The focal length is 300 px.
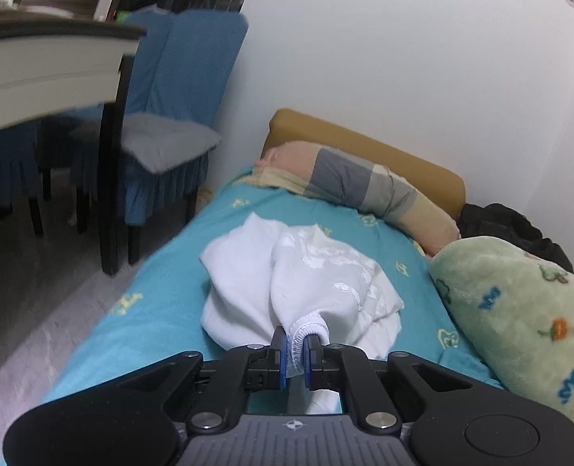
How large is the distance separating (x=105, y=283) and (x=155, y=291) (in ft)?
2.08

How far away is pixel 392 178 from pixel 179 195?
728mm

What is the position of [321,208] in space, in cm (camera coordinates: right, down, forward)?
(8.4, -6.2, 73.8)

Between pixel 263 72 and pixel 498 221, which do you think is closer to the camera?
pixel 498 221

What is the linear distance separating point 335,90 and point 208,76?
48.5cm

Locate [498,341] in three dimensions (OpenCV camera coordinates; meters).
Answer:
(0.360, 0.176, 0.386)

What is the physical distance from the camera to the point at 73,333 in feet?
2.08

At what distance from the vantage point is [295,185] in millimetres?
773

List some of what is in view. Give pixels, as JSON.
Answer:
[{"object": "crumpled white cotton garment", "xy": [292, 280]}]

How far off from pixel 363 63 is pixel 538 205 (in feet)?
3.12

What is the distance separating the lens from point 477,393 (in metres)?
0.06

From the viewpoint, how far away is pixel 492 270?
1.460ft

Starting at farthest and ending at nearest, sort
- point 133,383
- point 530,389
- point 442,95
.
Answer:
point 442,95, point 530,389, point 133,383

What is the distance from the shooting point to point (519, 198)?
39.44 inches

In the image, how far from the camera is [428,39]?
34.57 inches

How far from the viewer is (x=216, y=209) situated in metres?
0.60

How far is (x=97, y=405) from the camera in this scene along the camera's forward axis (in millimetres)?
53

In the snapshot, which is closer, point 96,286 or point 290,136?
point 96,286
